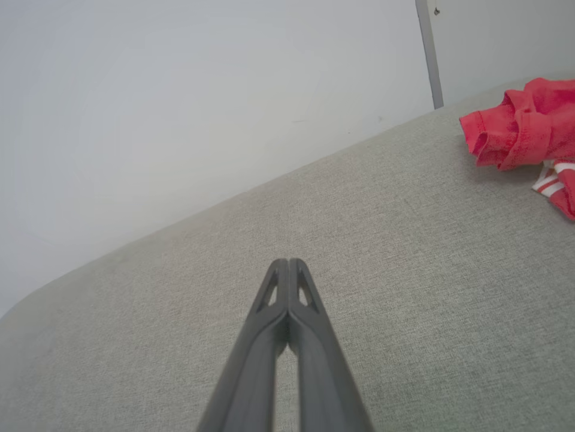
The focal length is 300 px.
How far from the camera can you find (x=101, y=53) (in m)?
0.477

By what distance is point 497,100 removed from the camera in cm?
35.0

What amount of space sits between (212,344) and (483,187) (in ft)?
0.813

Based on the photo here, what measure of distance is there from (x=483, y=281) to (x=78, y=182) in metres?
0.669

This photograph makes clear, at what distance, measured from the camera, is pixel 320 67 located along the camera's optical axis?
1.767 ft

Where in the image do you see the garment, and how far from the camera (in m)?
(572, 138), 0.186 m

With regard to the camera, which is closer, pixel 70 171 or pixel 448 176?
pixel 448 176

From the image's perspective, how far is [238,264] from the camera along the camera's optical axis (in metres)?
0.289

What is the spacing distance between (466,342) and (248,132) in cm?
50.4

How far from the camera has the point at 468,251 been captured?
7.75 inches

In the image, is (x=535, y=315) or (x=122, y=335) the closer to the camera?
(x=535, y=315)

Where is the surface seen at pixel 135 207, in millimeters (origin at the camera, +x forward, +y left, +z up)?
(613, 320, 17)

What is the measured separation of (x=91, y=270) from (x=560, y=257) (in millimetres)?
566

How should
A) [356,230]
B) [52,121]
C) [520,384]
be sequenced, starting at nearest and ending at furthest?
1. [520,384]
2. [356,230]
3. [52,121]

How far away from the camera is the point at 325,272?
0.768ft

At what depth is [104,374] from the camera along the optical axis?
0.259 metres

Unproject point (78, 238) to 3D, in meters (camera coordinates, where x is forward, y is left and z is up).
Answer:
(0.625, 0.452, -0.049)

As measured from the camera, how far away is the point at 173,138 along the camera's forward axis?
22.00 inches
